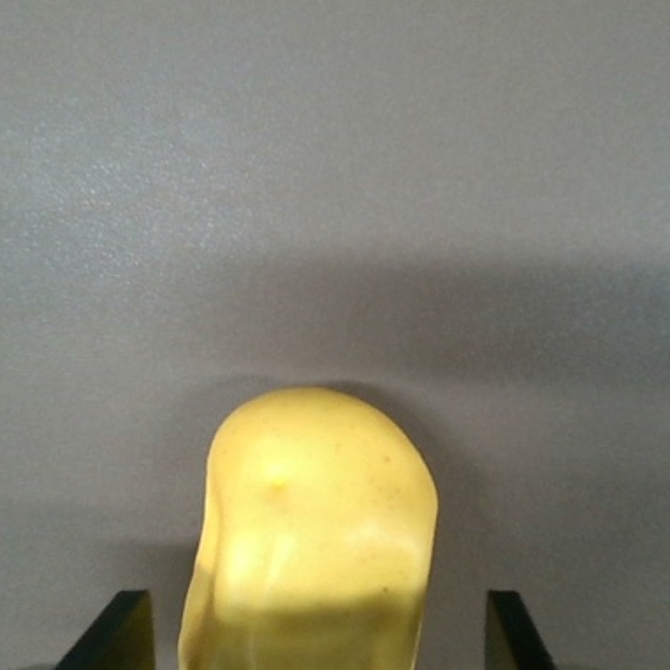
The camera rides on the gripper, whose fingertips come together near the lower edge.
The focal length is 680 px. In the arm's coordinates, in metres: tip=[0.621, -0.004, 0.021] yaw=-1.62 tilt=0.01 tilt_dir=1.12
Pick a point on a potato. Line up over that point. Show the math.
Potato: pixel (308, 586)
Spot straight below the gripper: (319, 645)
Gap right in the image ≈ 0.000 m
Gap up in the image ≈ 0.023 m
Image right, in the arm's axes = (cos(yaw), sin(yaw)) = (cos(-1.62), sin(-1.62)) = (-0.049, -0.999)
Image up, in the arm's axes = (-sin(yaw), cos(yaw)) = (0.999, -0.049)
Move = gap right × image right + gap up × image up = 0.000 × (-0.049, -0.999) + 0.023 × (0.999, -0.049) = (0.023, -0.001) m
Target = tip + move = (0.621, -0.004) + (0.023, -0.001) = (0.644, -0.005) m
Length of the move = √(0.023² + (-0.001)²) = 0.023 m
Lined up already (within 0.02 m)? 0.023 ≥ 0.02, so no
